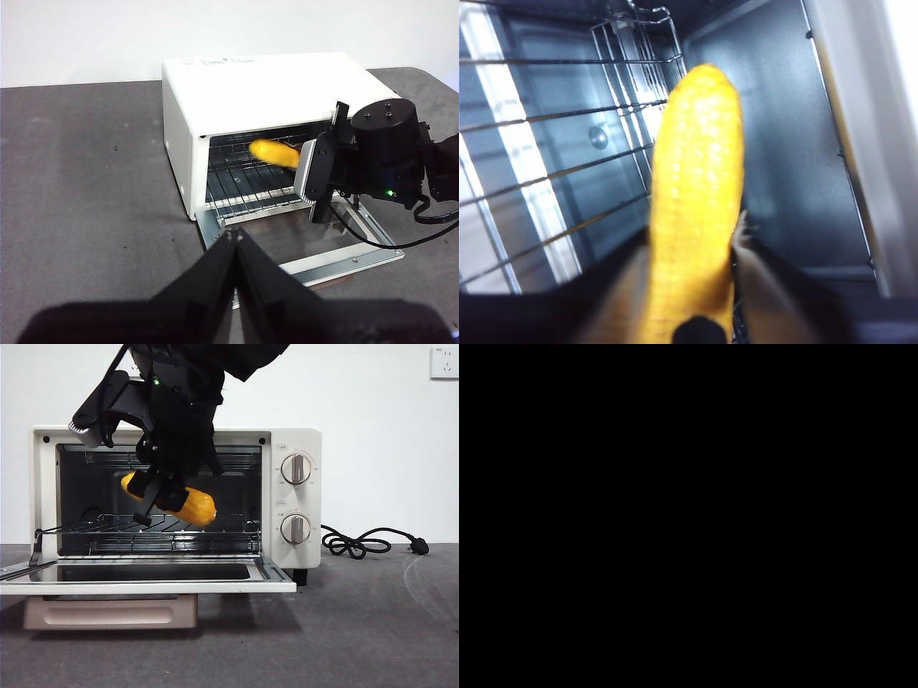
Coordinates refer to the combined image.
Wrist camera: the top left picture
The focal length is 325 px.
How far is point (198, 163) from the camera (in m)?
0.439
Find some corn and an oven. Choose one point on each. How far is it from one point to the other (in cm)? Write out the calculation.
Corn: pixel (274, 152), depth ≈ 44.7 cm
Oven: pixel (237, 93), depth ≈ 47.8 cm
Offset in the image plane ≈ 10.1 cm
Depth offset = 47.8 - 44.7 = 3.1 cm
Distance = √(offset in the image plane² + depth offset²) = √(10.1² + 3.1²) = 10.6 cm
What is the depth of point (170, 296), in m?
0.079
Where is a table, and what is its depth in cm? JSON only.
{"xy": [86, 180], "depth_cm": 59.0}
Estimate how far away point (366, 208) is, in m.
0.617
